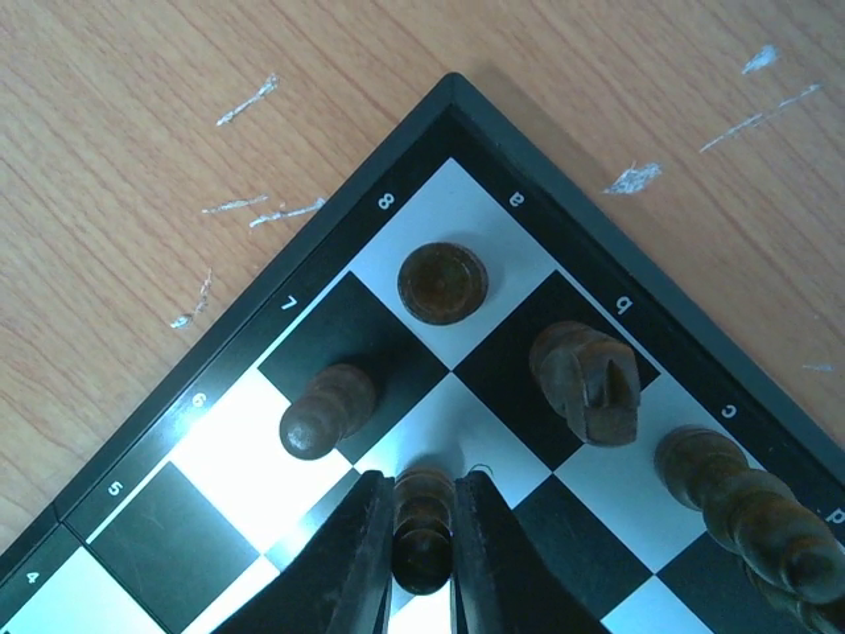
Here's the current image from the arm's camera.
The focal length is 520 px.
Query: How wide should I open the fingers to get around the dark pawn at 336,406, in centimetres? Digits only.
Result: 1.2
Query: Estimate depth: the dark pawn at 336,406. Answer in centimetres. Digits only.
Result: 9.6
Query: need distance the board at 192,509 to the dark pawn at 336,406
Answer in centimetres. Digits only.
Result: 5.6
